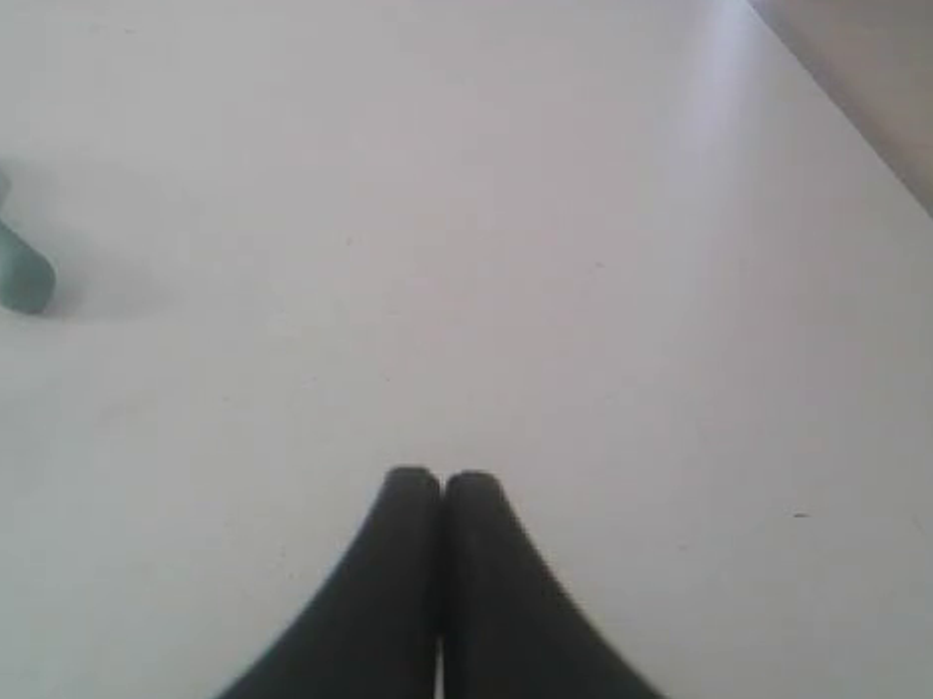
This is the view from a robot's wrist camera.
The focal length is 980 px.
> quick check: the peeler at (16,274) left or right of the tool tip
left
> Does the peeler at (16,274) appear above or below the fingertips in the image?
above
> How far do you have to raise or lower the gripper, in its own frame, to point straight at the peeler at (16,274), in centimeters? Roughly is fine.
down by 6
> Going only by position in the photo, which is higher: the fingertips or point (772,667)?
the fingertips
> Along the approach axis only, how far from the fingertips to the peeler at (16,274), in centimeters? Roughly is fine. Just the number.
27
